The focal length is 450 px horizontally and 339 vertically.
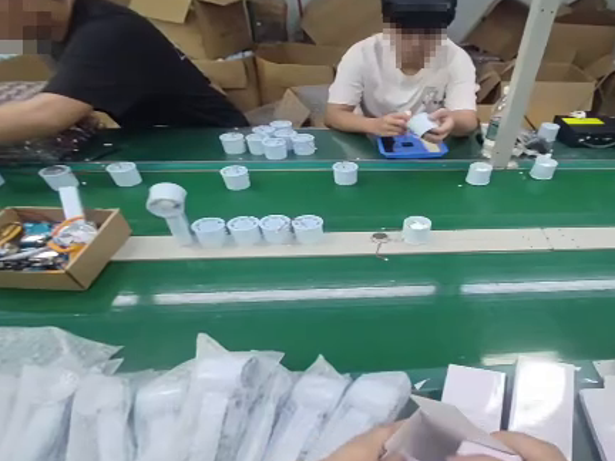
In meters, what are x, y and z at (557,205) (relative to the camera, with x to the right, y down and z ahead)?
(0.668, -0.092, 1.109)

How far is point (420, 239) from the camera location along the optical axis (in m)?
0.852

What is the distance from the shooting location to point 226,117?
144.6 centimetres

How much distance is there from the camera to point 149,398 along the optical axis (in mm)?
577

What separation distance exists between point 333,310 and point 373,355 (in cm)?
11.8

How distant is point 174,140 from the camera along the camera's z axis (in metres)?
1.341

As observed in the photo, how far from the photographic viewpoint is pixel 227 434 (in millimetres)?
510

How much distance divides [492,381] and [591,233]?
546 millimetres

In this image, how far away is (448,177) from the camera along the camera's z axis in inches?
42.74

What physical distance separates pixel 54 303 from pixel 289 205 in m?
0.521

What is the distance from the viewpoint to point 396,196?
1098 mm

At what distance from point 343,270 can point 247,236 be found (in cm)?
20.6

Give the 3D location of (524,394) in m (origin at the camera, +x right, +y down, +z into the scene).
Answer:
(0.263, 0.267, 0.499)

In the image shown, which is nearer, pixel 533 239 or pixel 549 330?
pixel 549 330

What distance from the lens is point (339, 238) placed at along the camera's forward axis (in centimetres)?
88.7

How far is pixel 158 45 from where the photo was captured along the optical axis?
1241 millimetres

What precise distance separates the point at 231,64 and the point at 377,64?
2026mm

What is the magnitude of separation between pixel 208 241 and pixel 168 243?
8.5 centimetres

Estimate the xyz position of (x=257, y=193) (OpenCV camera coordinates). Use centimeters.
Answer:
(-11.1, -11.4, 113.4)
